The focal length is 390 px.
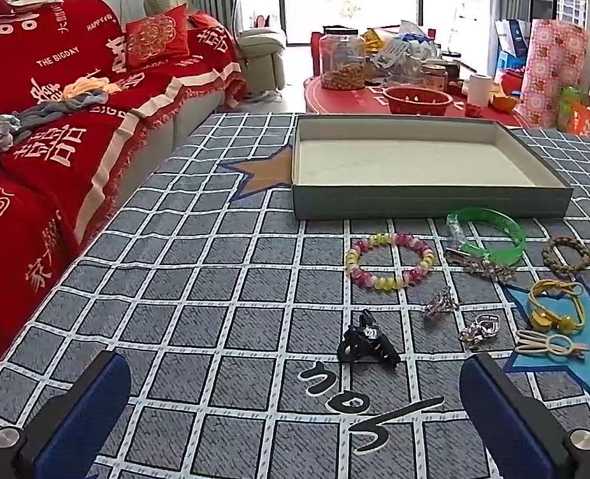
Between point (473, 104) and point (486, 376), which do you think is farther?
point (473, 104)

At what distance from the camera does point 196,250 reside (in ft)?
1.081

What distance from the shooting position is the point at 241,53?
2.376 metres

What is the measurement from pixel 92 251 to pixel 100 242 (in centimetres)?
1.5

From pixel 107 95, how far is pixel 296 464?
143.7 cm

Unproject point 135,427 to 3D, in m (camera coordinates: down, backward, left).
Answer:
(0.105, -0.190, 0.089)

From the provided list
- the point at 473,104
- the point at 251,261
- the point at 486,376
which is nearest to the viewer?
the point at 486,376

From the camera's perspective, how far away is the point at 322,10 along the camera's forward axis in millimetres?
4129

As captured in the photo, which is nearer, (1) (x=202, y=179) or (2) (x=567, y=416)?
(2) (x=567, y=416)

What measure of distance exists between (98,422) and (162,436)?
0.123 meters

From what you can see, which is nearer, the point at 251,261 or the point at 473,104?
the point at 251,261

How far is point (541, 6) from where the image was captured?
7.790ft

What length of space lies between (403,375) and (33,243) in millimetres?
830

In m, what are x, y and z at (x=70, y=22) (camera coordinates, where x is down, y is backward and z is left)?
(-1.122, -1.562, 1.157)

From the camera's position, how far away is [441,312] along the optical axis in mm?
255

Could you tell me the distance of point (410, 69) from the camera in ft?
4.237

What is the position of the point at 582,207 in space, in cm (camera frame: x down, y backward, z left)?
(-3.7, -36.5, -33.1)

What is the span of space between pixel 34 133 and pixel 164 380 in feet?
3.791

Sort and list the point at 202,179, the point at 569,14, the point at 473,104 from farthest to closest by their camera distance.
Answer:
the point at 569,14 > the point at 473,104 > the point at 202,179

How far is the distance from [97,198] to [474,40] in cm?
402.1

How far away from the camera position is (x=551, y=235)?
1.055ft

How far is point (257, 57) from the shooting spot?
95.55 inches

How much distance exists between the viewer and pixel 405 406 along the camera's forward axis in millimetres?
197
